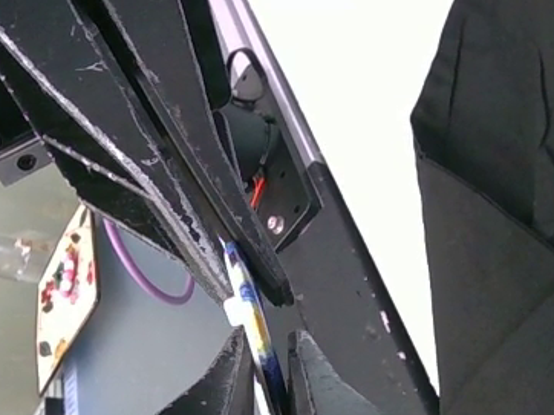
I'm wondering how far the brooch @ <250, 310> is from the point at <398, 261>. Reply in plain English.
That's roughly 234 mm.
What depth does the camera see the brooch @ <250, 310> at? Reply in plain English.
Estimated at 132 mm.
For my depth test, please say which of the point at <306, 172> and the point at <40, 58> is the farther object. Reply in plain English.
My answer is the point at <306, 172>.
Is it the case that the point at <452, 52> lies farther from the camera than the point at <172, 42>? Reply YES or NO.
YES
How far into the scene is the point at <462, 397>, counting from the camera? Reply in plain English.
Its depth is about 276 mm.
